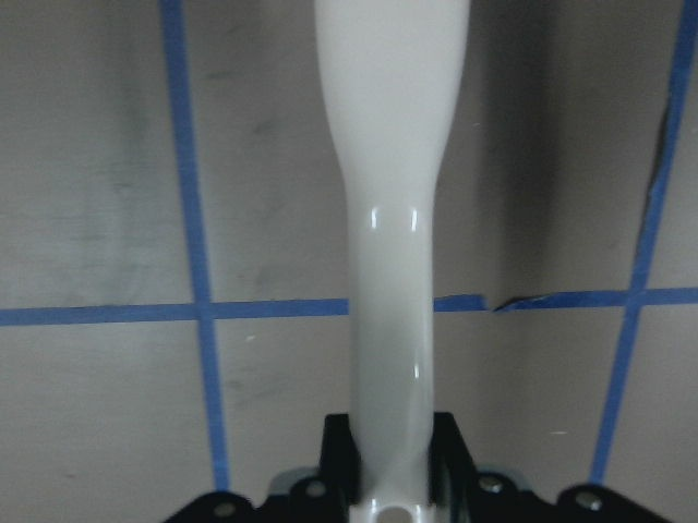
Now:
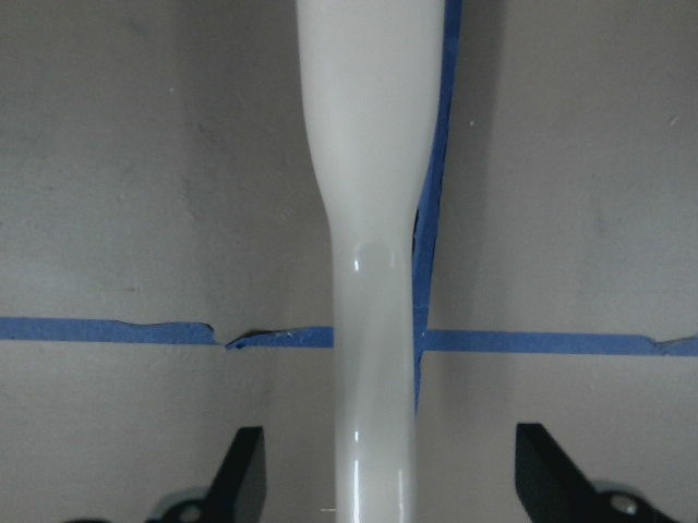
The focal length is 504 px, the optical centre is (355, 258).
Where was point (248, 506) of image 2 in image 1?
on the gripper
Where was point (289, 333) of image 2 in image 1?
[543, 298]
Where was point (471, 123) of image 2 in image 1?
out of view
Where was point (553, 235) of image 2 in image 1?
out of view
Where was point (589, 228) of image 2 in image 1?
out of view
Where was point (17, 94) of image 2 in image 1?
hidden
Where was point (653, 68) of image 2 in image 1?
out of view
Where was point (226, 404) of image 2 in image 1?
[489, 355]
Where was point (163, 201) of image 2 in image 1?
[461, 205]
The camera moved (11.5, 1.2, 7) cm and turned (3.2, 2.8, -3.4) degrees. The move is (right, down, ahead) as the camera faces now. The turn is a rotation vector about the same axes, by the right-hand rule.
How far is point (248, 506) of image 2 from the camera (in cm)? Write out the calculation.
Match in image 1: it moves with the camera, so can't triangulate
Estimated depth ≈ 12.5 cm
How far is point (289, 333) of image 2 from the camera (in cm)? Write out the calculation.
Match in image 1: (543, 298)
Lens distortion: small
With the camera's turn undone = (543, 298) rotated by (-3.2, -2.8, 3.4) degrees = (513, 336)
Parallax in x = 513 - 289 = 224 px
Pixels from centre = 513 - 355 = 158 px
Depth = (focal length * move right - pixels from centre * move ahead) / parallax = (504 * 11.5 - 158 * 7) / 224 = (5796 - 1106) / 224 = 4690 / 224 = 20.9 cm
